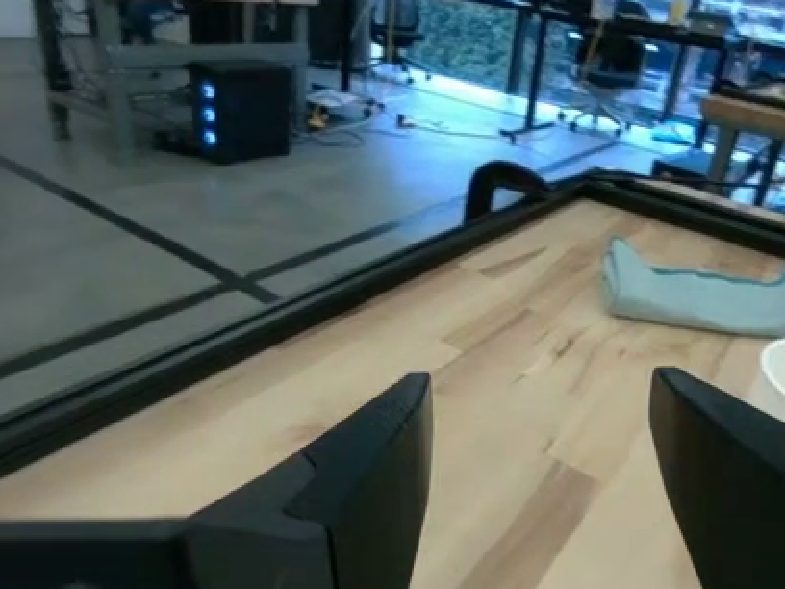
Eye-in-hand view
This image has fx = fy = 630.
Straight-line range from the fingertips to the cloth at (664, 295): 44.4 centimeters.
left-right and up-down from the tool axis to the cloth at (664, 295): 14.4 centimeters right, 13.0 centimeters down.
